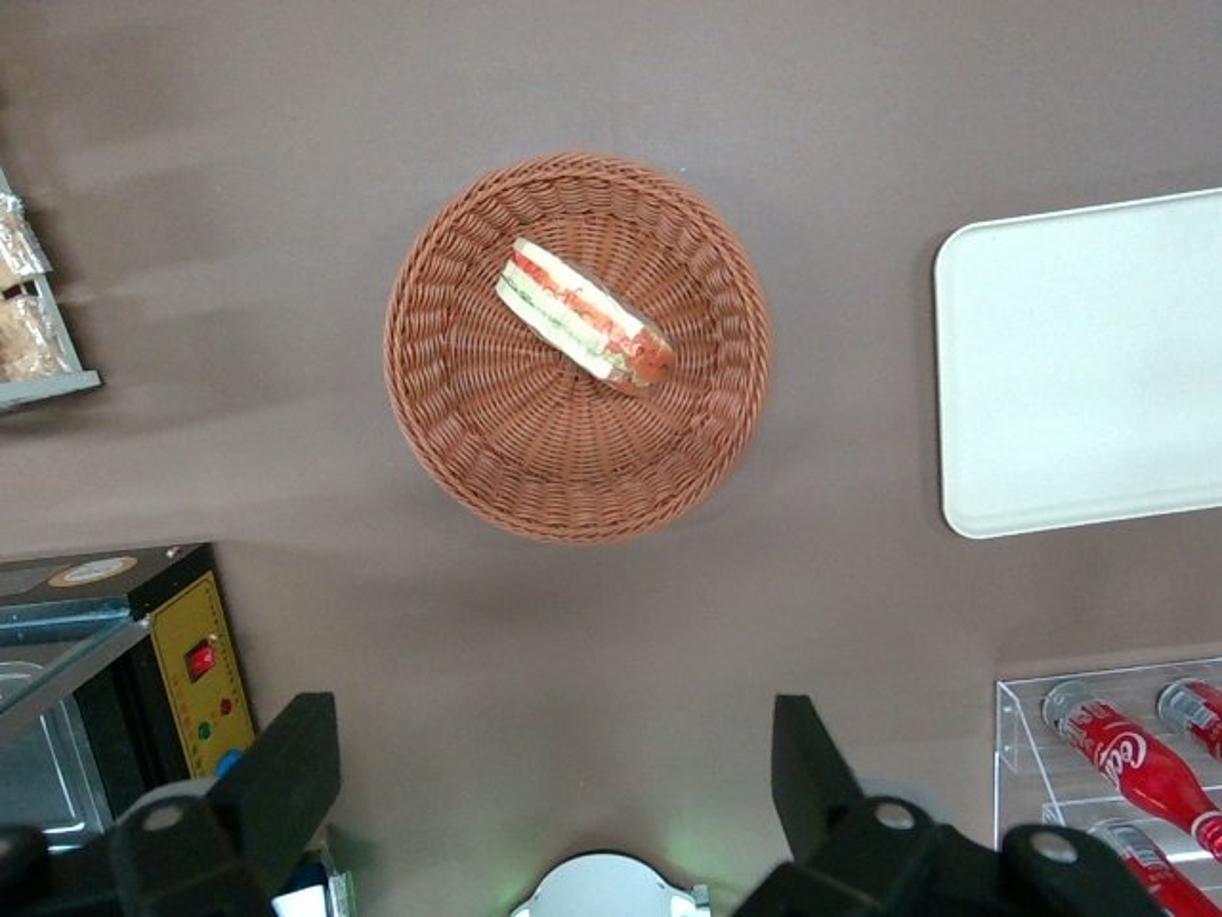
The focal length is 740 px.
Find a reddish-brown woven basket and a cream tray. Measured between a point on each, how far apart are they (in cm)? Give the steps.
Reddish-brown woven basket: at (554, 449), depth: about 62.0 cm
Cream tray: at (1089, 365), depth: about 61.6 cm
Offset in the image plane: about 45.3 cm
Depth offset = 62.0 - 61.6 = 0.4 cm
Total distance = sqrt(offset in the image plane^2 + depth offset^2) = sqrt(45.3^2 + 0.4^2) = 45.3 cm
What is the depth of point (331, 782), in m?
0.143
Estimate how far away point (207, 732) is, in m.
0.613
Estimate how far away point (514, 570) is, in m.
0.660
